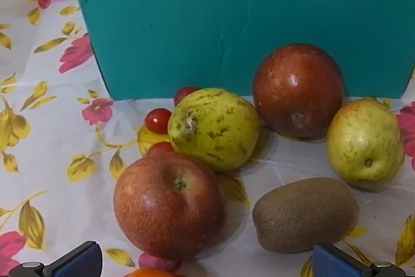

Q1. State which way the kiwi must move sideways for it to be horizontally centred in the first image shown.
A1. left

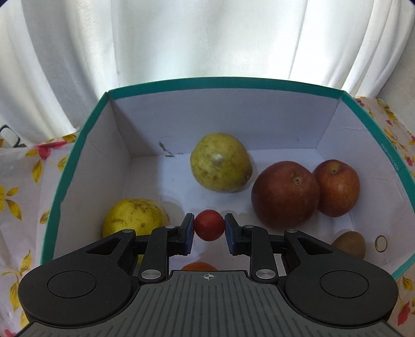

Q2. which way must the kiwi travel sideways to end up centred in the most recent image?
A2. left

